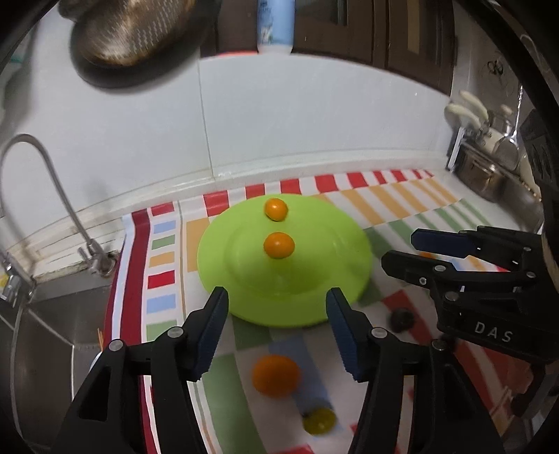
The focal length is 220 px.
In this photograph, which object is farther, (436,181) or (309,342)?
(436,181)

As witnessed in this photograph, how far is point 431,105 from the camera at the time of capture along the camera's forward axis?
368 millimetres

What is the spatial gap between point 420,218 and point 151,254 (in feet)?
1.508

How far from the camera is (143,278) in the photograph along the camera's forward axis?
24.6 cm

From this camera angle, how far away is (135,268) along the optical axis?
0.258 meters

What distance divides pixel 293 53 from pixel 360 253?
0.325 metres

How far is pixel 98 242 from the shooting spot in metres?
0.297

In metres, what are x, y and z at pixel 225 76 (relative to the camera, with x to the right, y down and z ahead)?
(-0.075, -0.233, 0.241)

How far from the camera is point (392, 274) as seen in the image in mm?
127

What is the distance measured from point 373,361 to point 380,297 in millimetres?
183

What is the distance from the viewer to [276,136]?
13.27 inches

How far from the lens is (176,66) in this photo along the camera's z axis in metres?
0.199

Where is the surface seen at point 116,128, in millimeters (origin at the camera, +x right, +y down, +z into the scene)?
(-242, -164, 225)

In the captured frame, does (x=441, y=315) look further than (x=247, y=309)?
No

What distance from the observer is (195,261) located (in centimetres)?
26.9

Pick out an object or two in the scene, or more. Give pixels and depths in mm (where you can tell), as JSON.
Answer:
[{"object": "yellow fruit", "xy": [319, 421]}, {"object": "striped cloth", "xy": [402, 203], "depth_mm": 369}]

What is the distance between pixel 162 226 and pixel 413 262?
1.139 feet

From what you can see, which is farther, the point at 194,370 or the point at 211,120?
the point at 211,120
